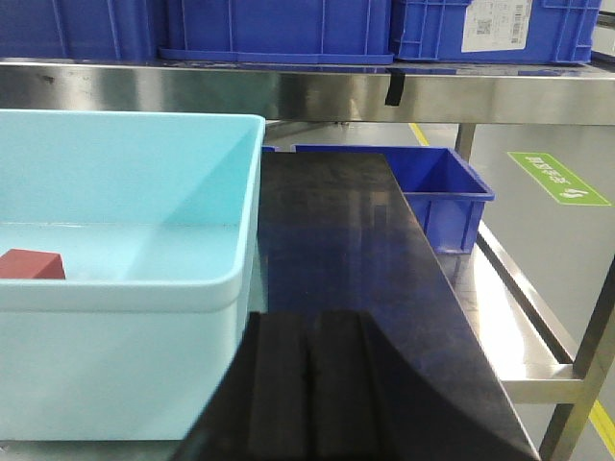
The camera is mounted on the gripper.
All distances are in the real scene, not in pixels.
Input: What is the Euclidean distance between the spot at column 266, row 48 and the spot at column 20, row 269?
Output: 526 mm
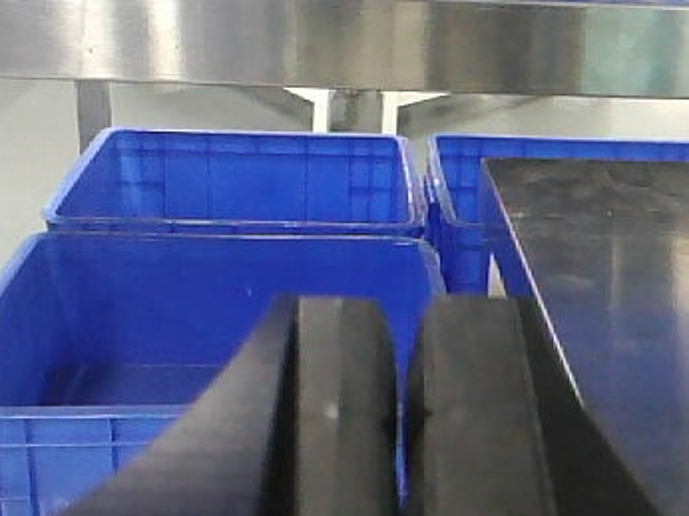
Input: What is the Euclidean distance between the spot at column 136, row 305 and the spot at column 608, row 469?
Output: 985 mm
